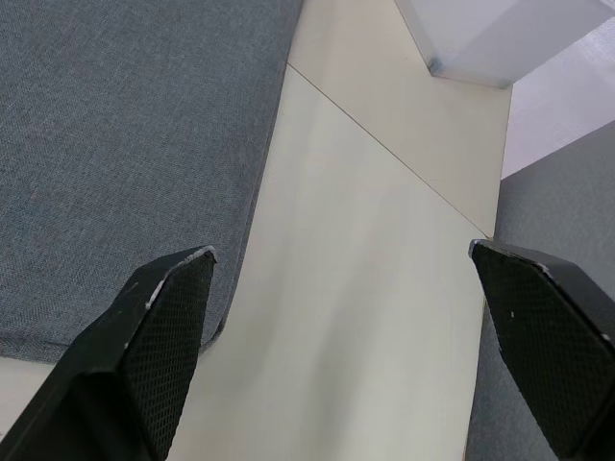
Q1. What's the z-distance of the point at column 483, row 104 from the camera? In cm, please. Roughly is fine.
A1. roughly 46cm

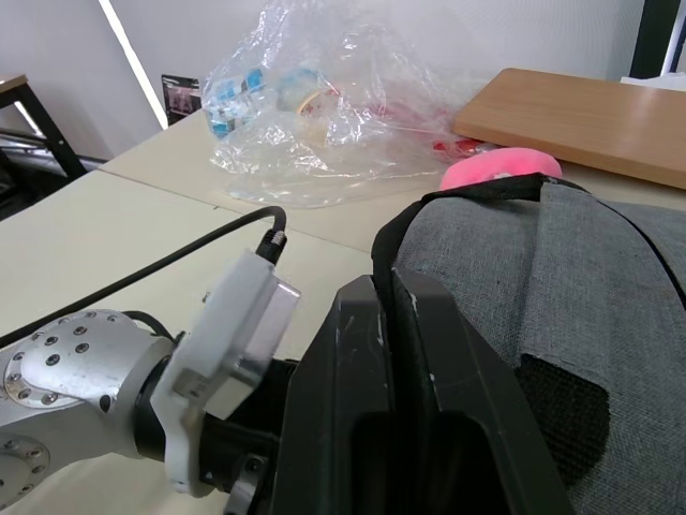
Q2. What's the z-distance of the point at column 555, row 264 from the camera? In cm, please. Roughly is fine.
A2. roughly 11cm

